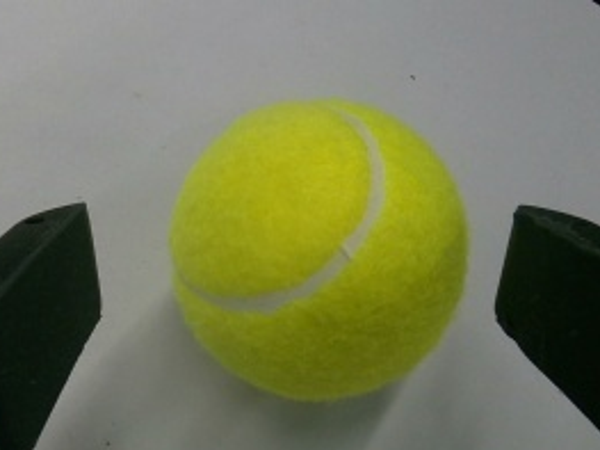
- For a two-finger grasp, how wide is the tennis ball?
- about 58 mm
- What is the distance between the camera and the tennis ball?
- about 84 mm
